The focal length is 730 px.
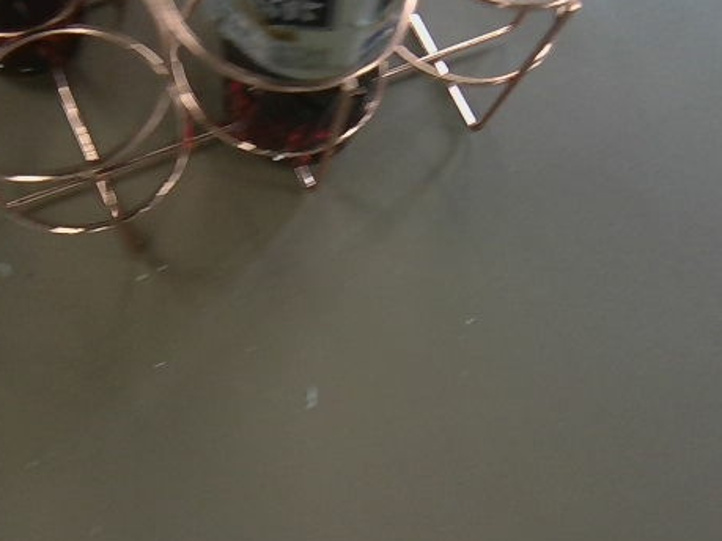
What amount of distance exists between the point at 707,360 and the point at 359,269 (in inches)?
6.68

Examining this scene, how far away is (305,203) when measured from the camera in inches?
13.39

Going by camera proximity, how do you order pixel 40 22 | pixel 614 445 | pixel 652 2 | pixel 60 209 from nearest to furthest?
pixel 40 22 → pixel 60 209 → pixel 614 445 → pixel 652 2

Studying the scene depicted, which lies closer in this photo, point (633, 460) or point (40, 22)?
point (40, 22)

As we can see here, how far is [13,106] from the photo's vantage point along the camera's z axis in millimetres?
326

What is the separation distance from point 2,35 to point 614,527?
0.332m

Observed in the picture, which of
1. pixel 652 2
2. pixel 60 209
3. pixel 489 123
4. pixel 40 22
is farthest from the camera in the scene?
pixel 652 2

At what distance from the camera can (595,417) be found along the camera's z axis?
34.1cm

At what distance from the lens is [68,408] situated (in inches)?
11.91

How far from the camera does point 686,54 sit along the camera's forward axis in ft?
1.287

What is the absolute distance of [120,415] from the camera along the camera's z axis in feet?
1.003

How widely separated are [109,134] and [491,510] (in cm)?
24.1

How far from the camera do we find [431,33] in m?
0.371

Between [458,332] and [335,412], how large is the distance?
6.7 centimetres

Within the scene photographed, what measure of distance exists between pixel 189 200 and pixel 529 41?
0.622 feet

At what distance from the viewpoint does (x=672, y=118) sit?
382mm

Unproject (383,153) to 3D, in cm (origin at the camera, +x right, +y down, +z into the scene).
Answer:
(1.0, -5.6, 35.2)

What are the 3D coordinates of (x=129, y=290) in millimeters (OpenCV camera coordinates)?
(-102, 9, 318)

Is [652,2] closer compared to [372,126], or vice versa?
[372,126]

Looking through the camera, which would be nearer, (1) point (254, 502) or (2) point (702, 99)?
(1) point (254, 502)

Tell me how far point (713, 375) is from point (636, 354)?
0.126 feet

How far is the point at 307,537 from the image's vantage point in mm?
308

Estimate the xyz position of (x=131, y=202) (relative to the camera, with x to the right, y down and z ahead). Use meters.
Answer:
(-0.104, -0.031, 0.326)
